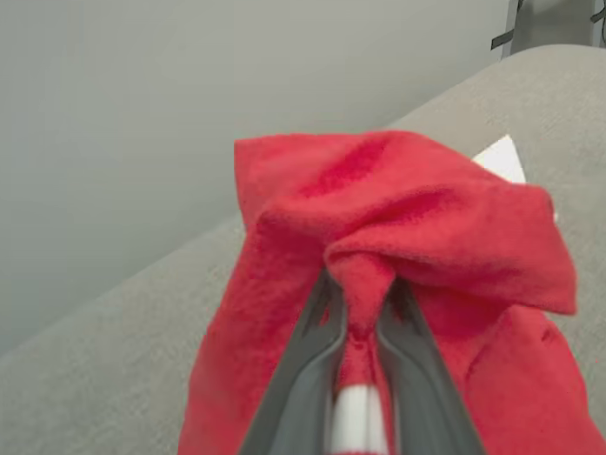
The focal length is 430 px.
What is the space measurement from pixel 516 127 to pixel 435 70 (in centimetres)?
32.7

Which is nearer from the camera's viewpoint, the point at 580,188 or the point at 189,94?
the point at 580,188

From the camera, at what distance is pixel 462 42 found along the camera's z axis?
2.172ft

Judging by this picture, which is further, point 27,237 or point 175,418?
point 27,237

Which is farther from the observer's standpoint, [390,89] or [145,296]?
[390,89]

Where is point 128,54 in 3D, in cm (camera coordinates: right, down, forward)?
(-15.9, -15.9, 40.9)

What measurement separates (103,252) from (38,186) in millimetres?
97

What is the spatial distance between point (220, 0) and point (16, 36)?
179mm

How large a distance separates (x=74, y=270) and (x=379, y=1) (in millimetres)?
480

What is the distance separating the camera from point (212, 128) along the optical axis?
49.6cm

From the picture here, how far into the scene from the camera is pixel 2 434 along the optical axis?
0.211 metres

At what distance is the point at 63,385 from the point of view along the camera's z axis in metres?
0.227

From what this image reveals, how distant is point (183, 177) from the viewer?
1.659 feet

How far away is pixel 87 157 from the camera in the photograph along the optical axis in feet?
1.427

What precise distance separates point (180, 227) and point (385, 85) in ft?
1.140

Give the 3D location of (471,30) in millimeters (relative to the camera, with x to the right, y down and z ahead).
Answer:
(269, -316, 662)

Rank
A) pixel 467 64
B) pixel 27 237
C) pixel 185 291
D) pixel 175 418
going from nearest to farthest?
pixel 175 418
pixel 185 291
pixel 27 237
pixel 467 64

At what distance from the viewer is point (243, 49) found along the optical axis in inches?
18.38

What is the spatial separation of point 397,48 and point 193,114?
30.4 cm

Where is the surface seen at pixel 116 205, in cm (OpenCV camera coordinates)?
(-20.0, -2.3, 47.7)

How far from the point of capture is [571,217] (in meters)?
0.270

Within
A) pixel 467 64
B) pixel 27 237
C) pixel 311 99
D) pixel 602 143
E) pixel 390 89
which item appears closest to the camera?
pixel 602 143

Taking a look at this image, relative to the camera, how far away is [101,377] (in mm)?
228
